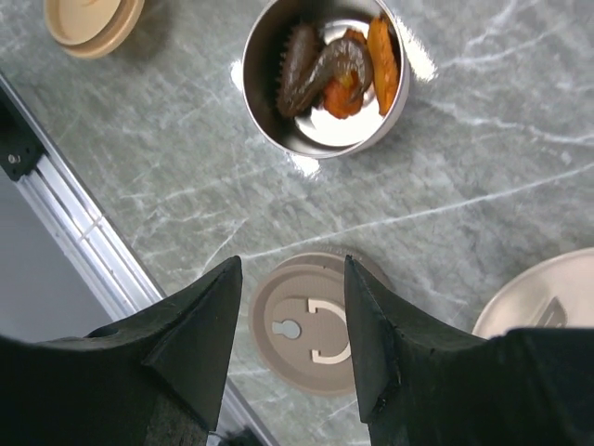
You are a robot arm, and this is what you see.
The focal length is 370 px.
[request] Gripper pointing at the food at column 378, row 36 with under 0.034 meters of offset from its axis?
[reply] No
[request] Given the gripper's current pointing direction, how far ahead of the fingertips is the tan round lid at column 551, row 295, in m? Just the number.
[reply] 0.053
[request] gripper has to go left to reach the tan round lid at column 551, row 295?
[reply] No
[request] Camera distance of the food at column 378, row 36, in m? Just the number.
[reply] 0.254
